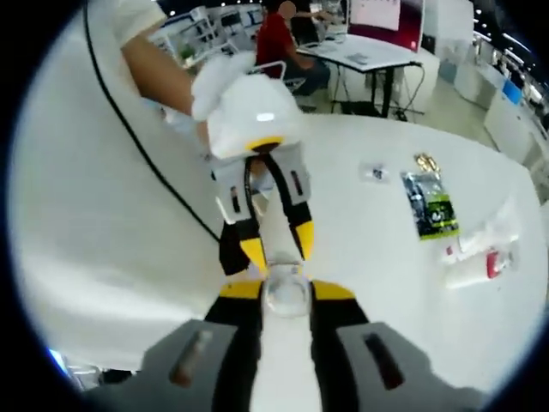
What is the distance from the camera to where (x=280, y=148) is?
0.172 meters

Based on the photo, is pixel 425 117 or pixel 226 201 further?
pixel 425 117

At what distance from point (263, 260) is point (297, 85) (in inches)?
71.44

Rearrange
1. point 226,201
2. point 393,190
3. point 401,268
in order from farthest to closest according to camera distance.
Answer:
point 393,190
point 401,268
point 226,201

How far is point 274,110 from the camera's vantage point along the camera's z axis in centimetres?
10.1

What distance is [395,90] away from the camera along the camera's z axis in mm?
1472

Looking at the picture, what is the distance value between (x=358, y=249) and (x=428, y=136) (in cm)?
41.9

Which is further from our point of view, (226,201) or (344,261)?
(344,261)

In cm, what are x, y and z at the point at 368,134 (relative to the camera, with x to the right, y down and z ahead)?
(22.0, -17.8, 42.0)

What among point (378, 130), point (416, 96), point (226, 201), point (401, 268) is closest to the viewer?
point (226, 201)

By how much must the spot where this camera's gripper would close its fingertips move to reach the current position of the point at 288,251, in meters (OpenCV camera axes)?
(-0.006, 0.034, 0.183)

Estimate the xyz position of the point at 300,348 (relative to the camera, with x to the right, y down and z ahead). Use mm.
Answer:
(24, 238, 220)

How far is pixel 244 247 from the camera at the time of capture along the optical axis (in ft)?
0.576

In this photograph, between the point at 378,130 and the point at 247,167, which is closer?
the point at 247,167

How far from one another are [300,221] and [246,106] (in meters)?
0.126

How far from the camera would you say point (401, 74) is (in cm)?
123.2

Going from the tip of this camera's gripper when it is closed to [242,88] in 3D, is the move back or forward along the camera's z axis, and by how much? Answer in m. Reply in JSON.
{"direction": "back", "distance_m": 0.032}

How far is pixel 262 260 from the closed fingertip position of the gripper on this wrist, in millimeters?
65

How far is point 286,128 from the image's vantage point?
0.357ft

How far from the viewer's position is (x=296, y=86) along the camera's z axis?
1.535 meters

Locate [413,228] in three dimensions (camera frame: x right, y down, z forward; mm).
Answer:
(244, 52, 277)

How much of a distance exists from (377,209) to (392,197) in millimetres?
44

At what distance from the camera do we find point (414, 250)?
25.8 cm

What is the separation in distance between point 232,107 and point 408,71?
2111 mm

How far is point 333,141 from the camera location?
42.7 centimetres

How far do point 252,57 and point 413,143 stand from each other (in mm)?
467

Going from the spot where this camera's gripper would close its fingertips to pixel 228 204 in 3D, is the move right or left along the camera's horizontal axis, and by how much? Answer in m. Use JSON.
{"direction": "left", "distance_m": 0.066}
